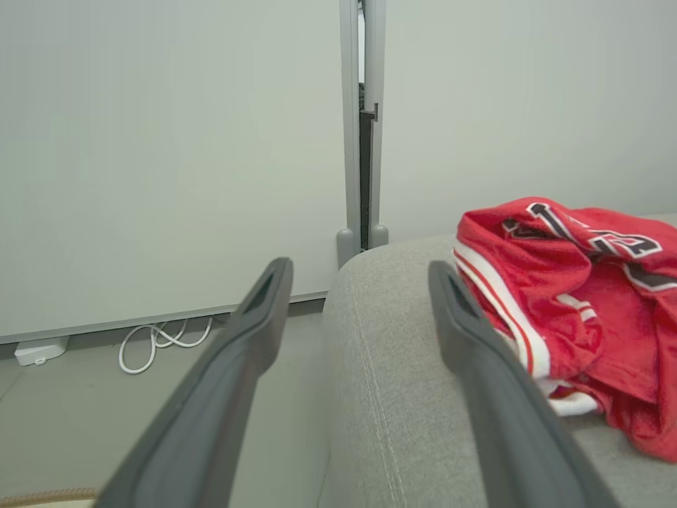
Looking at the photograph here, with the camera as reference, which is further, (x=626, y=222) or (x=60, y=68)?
(x=60, y=68)

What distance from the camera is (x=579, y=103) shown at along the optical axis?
690mm

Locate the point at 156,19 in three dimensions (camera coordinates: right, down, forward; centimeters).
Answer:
(-28.3, -36.4, 53.6)

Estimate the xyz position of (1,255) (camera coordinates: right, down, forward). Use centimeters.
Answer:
(-64.6, 0.2, 67.7)

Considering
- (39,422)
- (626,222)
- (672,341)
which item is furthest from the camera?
(39,422)

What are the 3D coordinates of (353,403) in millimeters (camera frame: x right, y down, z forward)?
(14, 133, 305)

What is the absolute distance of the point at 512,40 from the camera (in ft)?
2.011

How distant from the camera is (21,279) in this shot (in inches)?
27.87

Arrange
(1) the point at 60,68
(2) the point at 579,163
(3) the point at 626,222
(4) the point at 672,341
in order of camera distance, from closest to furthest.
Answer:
(4) the point at 672,341, (3) the point at 626,222, (1) the point at 60,68, (2) the point at 579,163

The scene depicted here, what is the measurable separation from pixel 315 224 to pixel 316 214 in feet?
0.077

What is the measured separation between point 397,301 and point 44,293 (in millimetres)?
760

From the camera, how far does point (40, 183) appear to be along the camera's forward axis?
0.628 meters

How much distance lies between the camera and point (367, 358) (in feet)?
1.059

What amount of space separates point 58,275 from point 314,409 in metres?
0.577

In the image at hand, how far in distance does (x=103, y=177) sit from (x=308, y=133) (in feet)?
1.239

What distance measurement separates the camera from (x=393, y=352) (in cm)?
31.1

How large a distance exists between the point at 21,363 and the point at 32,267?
0.264 m

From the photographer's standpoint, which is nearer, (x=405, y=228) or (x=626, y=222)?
(x=626, y=222)

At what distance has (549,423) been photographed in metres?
0.059

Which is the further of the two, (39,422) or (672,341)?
(39,422)

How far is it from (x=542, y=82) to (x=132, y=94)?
2.510 ft

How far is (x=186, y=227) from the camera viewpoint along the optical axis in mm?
711

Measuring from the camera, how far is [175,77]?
58.0 cm
